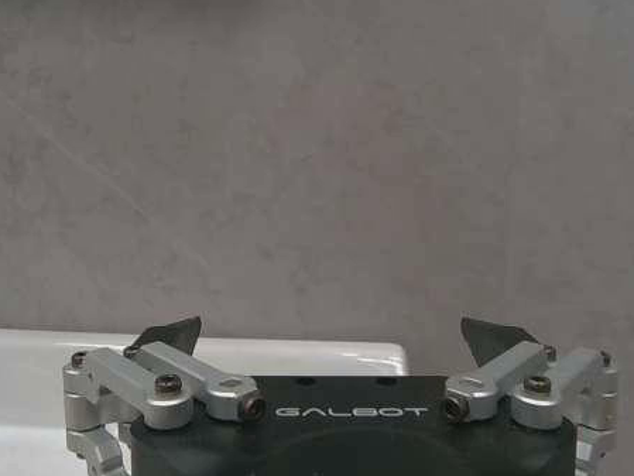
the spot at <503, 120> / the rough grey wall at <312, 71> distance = 14.2 centimetres.
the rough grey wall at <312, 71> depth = 38.3 centimetres.
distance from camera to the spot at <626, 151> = 39.8 centimetres.
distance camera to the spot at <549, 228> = 40.8 centimetres.
